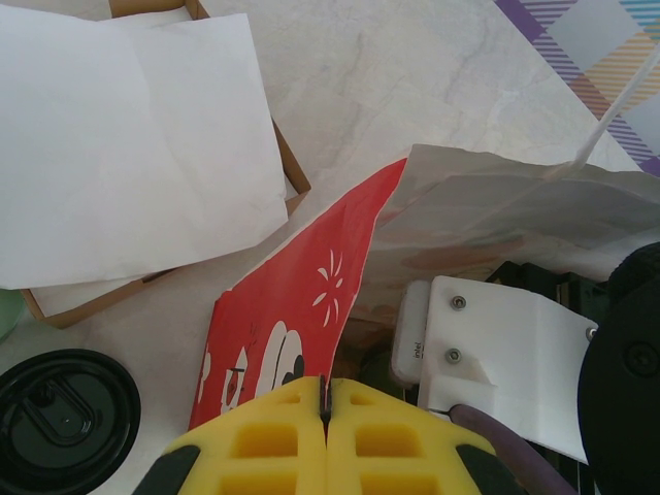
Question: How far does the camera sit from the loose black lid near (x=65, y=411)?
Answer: 26.2 centimeters.

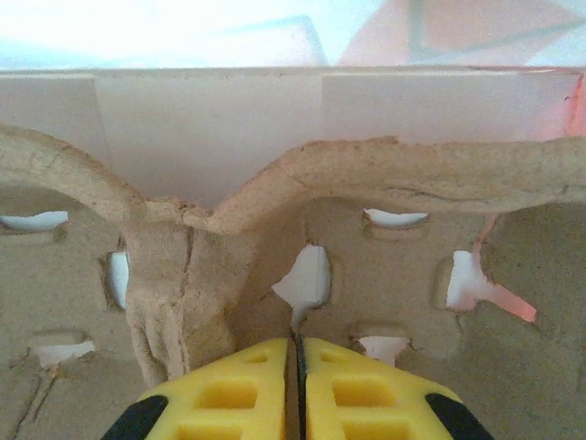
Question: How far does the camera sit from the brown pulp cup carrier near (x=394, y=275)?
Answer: 11.1 centimeters.

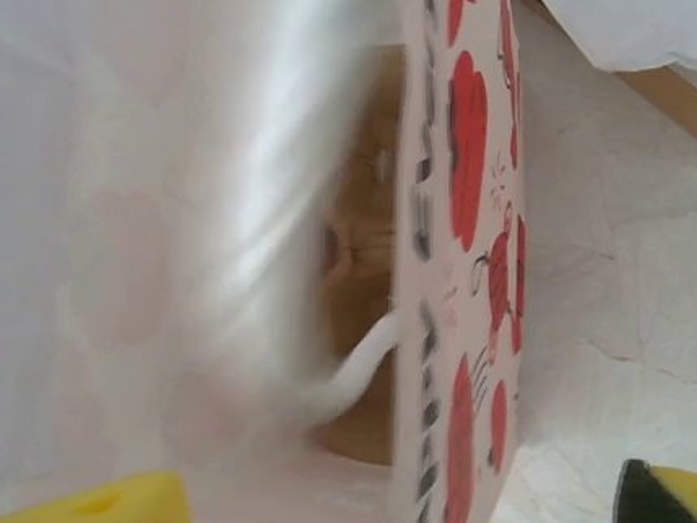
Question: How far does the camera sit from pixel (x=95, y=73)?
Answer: 20.7 centimeters.

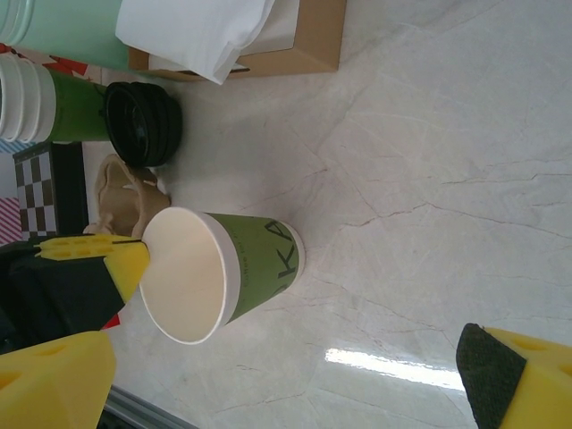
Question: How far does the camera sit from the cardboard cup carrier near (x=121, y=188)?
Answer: 42.9 centimeters.

